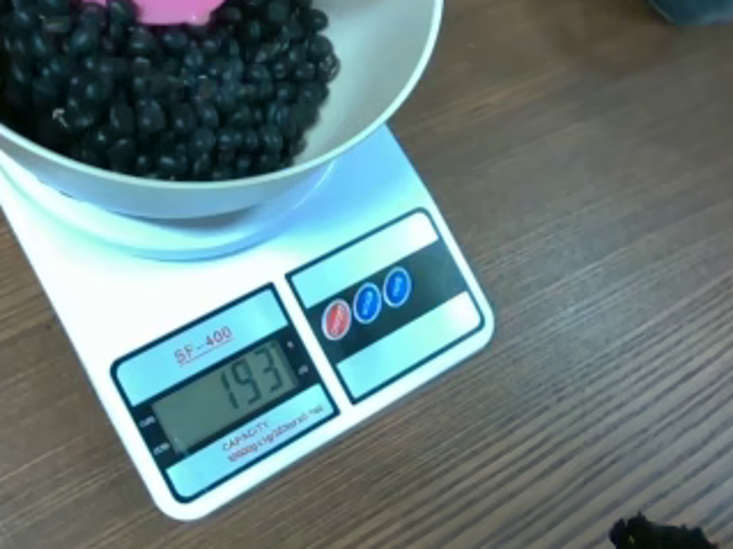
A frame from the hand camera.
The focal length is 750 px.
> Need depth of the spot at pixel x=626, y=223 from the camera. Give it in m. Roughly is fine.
The camera is 0.37 m from the spot at pixel x=626, y=223.
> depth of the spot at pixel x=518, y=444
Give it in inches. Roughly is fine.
12 in from the camera.
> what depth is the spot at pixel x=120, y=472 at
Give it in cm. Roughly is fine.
It's about 26 cm away.
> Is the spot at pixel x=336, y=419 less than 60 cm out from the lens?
Yes.
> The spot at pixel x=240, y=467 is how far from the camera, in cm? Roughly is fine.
The depth is 26 cm.
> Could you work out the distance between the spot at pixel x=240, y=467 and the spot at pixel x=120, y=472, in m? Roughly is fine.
Close to 0.04 m.
